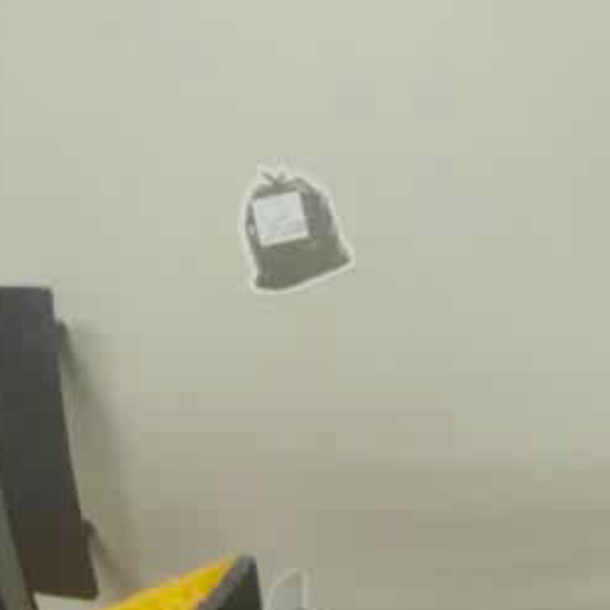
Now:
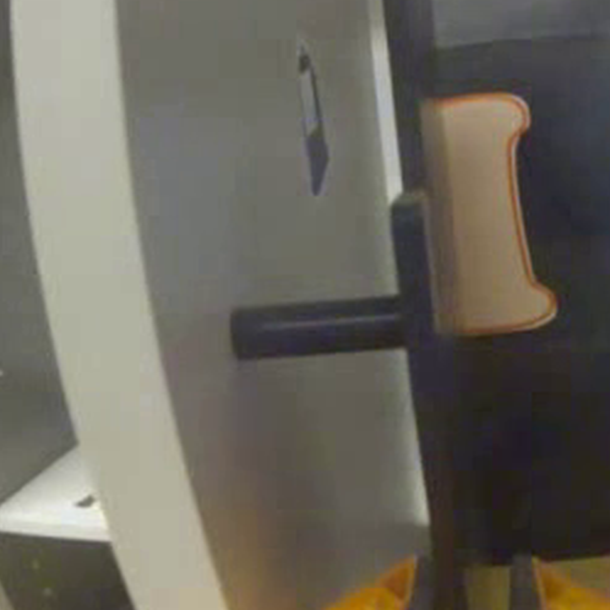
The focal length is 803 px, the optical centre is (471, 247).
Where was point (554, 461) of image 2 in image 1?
out of view
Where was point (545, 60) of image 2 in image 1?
out of view
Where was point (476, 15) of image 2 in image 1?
out of view
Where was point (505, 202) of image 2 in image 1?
out of view
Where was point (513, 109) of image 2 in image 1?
out of view
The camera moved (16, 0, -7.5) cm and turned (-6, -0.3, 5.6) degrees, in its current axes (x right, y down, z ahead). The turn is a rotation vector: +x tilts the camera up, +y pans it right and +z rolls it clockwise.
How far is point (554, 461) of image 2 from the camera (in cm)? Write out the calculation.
Same point in image 1: out of view, so can't triangulate
Depth ~ 99.5 cm
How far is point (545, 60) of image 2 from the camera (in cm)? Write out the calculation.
Same point in image 1: out of view, so can't triangulate
Depth ~ 89.0 cm
